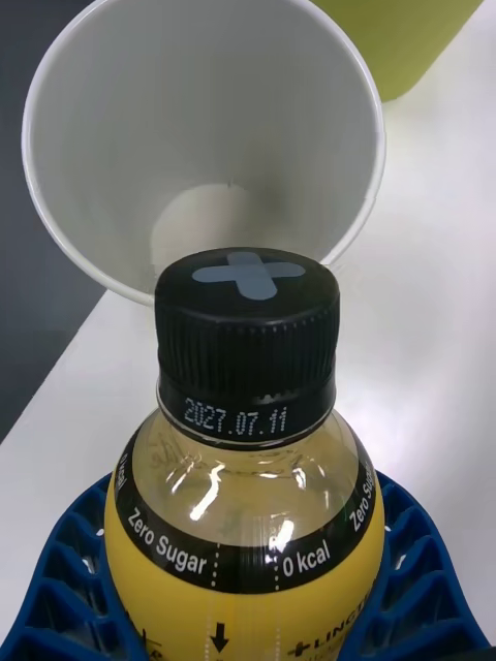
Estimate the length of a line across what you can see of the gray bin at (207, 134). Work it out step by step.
Real span ≈ 20.5 cm
Edge pixels: (22, 153), (383, 153)
Apparent span = 383 − 22 = 361 px
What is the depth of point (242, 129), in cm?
37.6
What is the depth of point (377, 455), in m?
0.442
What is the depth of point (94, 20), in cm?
23.9
